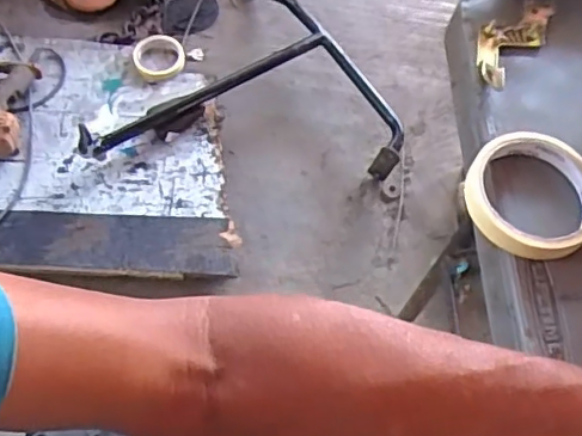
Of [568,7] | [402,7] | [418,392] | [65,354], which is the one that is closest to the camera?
[65,354]

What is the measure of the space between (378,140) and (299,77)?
203mm

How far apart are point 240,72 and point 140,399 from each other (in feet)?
3.04

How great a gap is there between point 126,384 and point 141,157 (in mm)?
867

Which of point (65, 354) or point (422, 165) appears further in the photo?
point (422, 165)

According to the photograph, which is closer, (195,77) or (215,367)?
(215,367)

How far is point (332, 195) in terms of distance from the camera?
118.7 cm

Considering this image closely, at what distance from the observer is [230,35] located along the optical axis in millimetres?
1310

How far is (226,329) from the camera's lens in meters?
0.34

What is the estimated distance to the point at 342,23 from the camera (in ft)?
4.48

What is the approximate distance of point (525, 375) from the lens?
12.57 inches

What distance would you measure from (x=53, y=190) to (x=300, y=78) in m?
0.51

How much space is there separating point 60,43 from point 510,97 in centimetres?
92.2

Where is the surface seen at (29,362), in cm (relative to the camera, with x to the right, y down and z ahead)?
(-10.3, 5.7, 27.2)

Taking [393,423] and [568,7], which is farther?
[568,7]

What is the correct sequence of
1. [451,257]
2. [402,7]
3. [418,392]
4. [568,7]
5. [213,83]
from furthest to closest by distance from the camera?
1. [402,7]
2. [213,83]
3. [451,257]
4. [568,7]
5. [418,392]

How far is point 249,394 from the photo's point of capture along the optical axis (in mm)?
325

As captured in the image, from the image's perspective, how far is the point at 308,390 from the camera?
0.32 meters

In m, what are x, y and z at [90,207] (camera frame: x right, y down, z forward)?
(-0.323, -0.018, 1.092)

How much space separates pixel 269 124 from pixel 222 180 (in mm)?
187

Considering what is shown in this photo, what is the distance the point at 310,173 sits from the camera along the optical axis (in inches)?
47.63

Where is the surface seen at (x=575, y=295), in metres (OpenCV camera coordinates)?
(0.184, 0.050, 0.444)

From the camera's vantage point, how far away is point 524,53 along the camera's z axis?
532 mm
